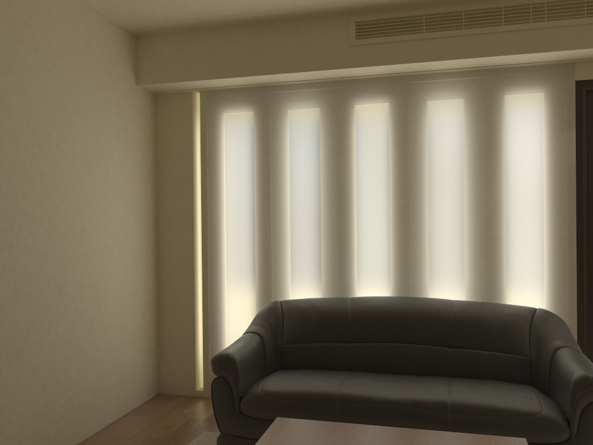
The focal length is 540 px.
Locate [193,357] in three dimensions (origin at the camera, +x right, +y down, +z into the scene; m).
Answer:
(-0.88, 1.15, 4.62)

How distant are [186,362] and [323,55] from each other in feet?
9.07

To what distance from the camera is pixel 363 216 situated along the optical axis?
423 cm

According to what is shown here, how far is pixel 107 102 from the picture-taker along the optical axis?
158 inches

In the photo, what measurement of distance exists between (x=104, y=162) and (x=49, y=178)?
598 millimetres

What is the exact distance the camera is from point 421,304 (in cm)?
382

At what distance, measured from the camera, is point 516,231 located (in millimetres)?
3951

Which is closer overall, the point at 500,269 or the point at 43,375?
the point at 43,375

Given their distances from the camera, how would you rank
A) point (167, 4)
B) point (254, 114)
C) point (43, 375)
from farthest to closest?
point (254, 114) → point (167, 4) → point (43, 375)

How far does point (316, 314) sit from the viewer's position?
394 centimetres

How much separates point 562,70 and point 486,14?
0.70m

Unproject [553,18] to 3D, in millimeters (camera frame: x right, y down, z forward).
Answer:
(1808, -1438, 3817)

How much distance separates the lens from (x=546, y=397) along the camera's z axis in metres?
3.23

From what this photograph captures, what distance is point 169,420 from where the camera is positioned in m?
4.07

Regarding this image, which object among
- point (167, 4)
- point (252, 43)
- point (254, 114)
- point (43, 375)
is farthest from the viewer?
point (254, 114)

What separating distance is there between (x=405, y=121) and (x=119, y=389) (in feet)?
9.81

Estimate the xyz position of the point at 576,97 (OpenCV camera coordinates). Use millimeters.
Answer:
(1992, -890, 3864)

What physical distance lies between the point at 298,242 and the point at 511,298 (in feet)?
5.44

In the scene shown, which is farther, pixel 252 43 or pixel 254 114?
pixel 254 114

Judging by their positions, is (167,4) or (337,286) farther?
(337,286)

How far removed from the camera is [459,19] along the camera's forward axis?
3938mm

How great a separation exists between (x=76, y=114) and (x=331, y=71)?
5.99 ft

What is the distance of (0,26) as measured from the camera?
3042 millimetres
